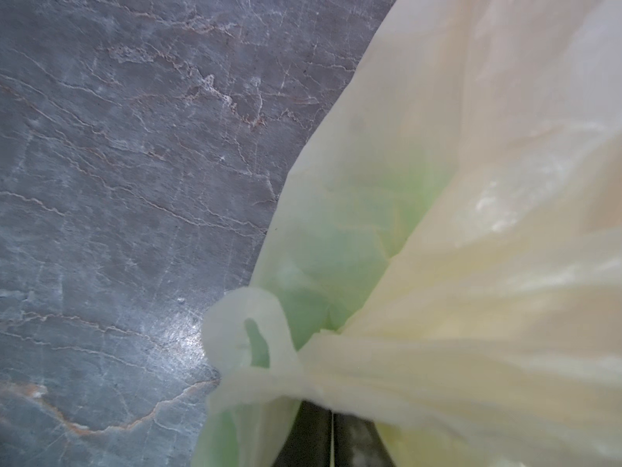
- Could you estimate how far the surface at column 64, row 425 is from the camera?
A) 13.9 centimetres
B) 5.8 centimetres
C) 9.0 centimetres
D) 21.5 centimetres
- A
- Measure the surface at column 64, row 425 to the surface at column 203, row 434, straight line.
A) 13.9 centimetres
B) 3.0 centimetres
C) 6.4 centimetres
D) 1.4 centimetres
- C
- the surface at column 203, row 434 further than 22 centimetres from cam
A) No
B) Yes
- A
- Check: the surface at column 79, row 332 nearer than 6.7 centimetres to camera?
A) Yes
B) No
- B
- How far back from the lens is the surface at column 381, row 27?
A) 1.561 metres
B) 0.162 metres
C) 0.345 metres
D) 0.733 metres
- B
